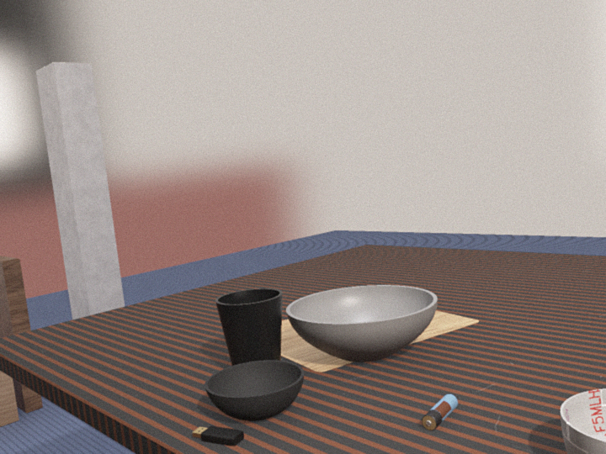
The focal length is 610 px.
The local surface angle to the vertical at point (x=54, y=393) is 0 degrees.
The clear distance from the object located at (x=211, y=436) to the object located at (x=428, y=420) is 16.0 cm.
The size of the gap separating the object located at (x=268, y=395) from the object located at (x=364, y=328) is 5.4 cm.
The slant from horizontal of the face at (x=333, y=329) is 79 degrees.
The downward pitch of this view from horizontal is 6 degrees.
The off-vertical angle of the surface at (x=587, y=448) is 2 degrees.
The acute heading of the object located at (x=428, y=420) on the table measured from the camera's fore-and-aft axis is 36 degrees.
